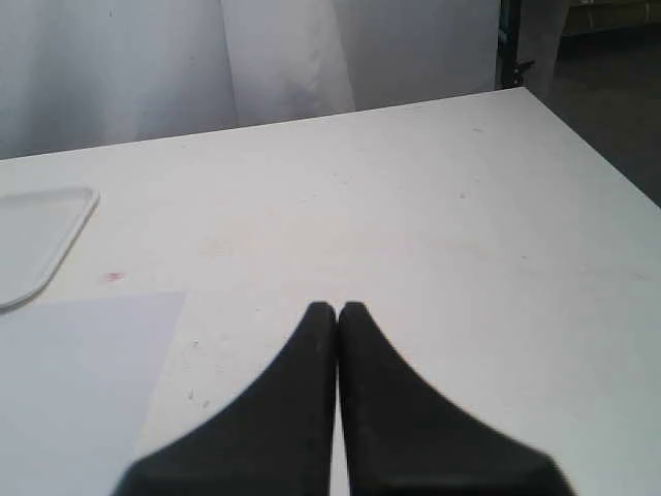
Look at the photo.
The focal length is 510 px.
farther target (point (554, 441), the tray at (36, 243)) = tray at (36, 243)
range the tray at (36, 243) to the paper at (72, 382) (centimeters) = 19.8
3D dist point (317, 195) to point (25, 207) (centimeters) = 31.5
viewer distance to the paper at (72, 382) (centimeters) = 34.4
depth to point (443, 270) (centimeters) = 39.7
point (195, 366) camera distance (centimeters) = 34.4
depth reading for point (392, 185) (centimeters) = 50.9
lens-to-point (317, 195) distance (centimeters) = 50.8
